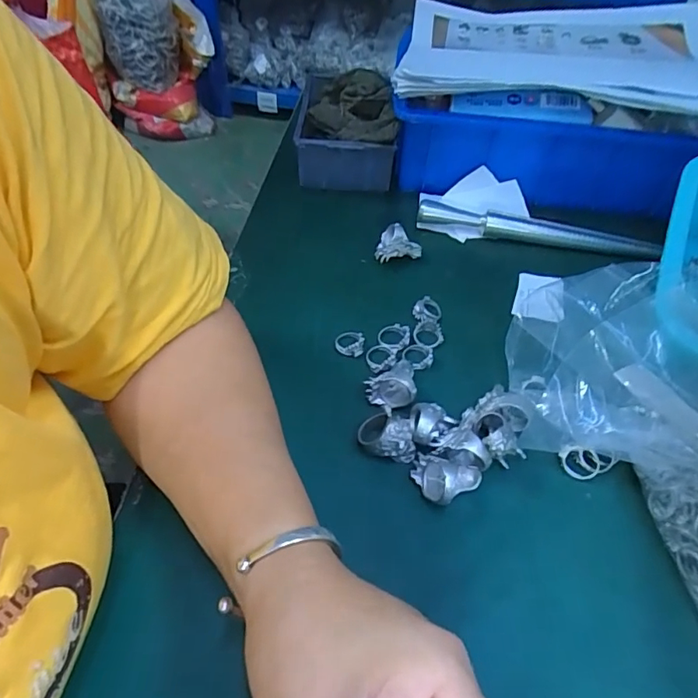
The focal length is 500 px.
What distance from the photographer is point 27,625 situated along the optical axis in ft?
0.610

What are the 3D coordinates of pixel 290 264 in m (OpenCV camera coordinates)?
(-0.053, -0.077, 0.447)

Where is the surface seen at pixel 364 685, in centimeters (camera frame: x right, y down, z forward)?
(0.5, 10.7, 15.8)

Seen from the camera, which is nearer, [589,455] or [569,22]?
[589,455]

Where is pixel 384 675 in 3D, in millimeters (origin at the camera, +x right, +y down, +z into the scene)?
(11, 106, 161)

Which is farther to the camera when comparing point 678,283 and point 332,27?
point 332,27

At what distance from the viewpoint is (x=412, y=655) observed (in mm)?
164

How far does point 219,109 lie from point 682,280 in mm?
2460

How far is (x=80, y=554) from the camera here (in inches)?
8.16

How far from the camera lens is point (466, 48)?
0.482 m

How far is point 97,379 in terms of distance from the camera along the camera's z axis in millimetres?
242

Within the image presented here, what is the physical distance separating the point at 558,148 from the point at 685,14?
0.207 m

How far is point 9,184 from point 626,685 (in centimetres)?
33.4

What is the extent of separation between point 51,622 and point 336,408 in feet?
0.616

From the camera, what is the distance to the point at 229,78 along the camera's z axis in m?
2.348

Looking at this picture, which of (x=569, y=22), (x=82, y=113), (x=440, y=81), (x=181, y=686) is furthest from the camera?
(x=569, y=22)

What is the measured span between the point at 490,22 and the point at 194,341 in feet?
1.534

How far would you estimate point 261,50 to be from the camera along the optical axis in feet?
8.220

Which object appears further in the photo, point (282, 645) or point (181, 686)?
point (181, 686)

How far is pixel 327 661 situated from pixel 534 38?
1.807 ft

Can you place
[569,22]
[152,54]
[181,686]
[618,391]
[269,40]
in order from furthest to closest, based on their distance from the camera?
[269,40]
[152,54]
[569,22]
[618,391]
[181,686]

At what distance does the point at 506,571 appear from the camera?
0.276 meters

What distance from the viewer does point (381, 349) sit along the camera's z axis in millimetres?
363
